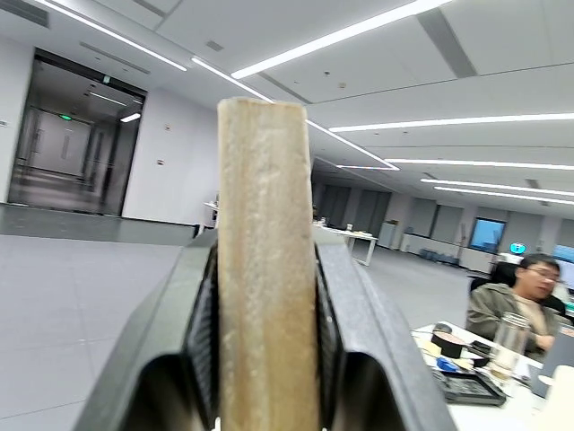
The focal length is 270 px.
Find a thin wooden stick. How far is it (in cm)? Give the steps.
Location: (270, 392)
Opposite edges: (218, 265), (314, 264)
Apparent span = √((314 - 218)² + (265 - 264)²) = 96 px
True span ≈ 2.4 cm
Depth = focal length × true span / apparent span = 270 × 2.4 / 96 = 6.8 cm
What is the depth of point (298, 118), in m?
0.072
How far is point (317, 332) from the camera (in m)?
0.065
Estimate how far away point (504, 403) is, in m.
0.705
